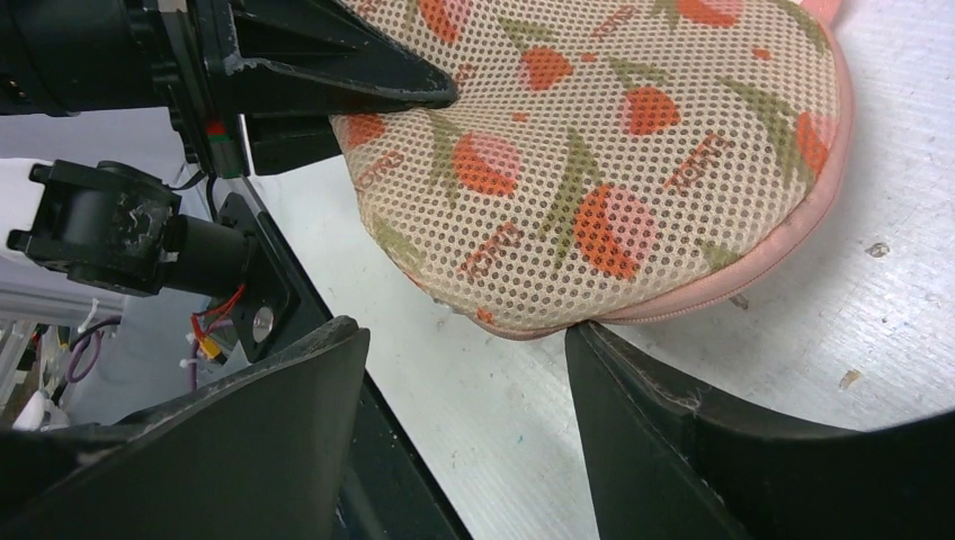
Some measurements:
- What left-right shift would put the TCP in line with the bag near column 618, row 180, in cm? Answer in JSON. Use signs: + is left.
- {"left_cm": -4.6}
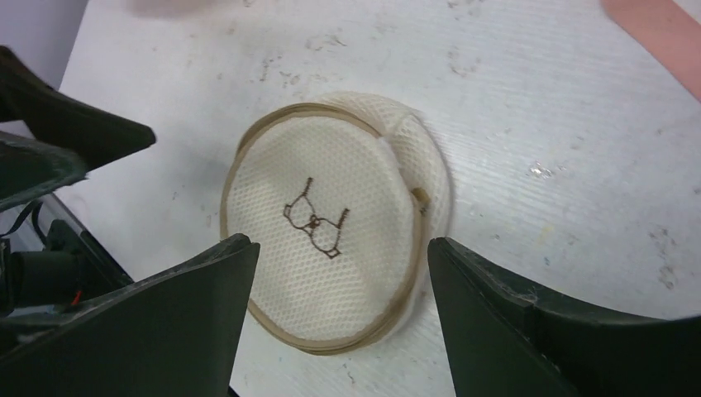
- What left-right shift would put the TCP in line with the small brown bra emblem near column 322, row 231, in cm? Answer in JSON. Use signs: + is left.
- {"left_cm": 1.4}
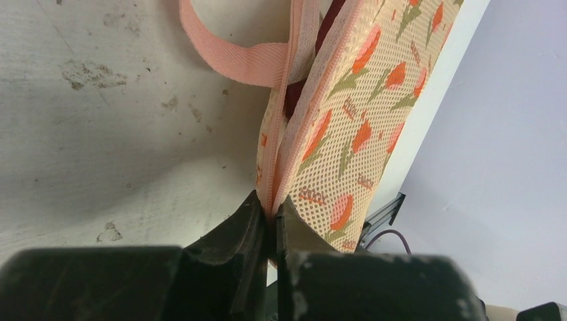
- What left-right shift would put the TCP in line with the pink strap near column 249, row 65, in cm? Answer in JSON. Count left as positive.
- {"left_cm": 1.2}
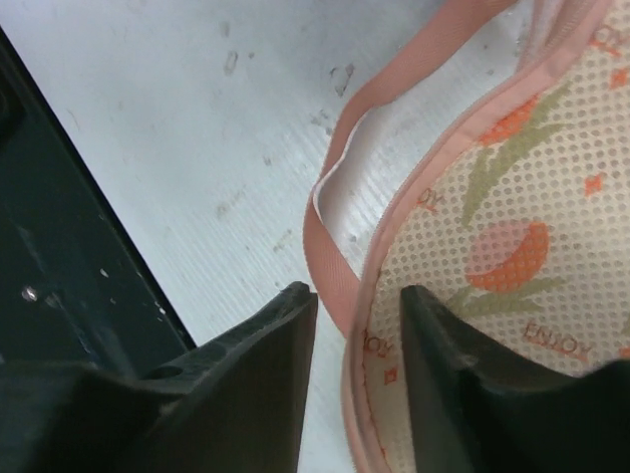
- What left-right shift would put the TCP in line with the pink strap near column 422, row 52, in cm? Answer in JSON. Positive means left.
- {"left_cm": -2.7}
